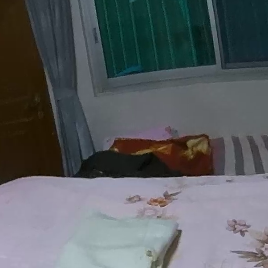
the striped pillow seen at 259,158 z distance from camera (centimeters) = 173
camera-to-point at 200,210 distance (centimeters) = 69
the point at 90,246 ↔ the striped pillow seen at 259,158 distance (centimeters) = 141
the point at 261,154 or the point at 115,25 farther away = point at 115,25
more distant: the point at 232,36 or the point at 21,171 = point at 21,171
